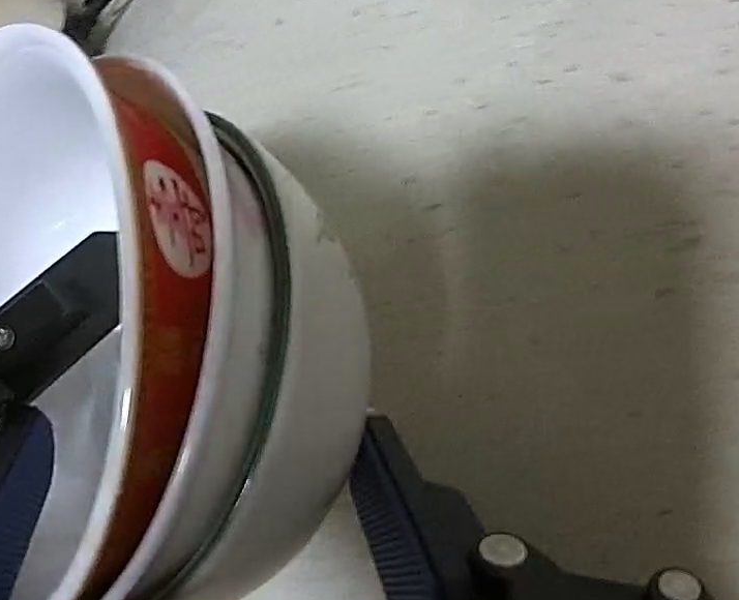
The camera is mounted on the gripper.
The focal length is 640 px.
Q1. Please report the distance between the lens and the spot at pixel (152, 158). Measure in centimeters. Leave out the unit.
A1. 8.5

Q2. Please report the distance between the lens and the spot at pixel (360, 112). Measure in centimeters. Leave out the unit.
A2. 22.2

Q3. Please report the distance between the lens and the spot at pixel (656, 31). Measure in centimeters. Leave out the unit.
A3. 15.3

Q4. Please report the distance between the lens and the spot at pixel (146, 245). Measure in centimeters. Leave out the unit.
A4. 7.8

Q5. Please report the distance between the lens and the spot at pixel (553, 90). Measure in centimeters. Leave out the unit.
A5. 17.2

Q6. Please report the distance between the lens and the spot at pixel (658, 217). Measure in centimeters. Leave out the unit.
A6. 14.3

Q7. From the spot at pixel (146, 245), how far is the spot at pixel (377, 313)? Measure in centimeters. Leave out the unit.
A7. 11.8

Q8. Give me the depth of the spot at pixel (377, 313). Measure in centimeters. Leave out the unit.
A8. 19.1

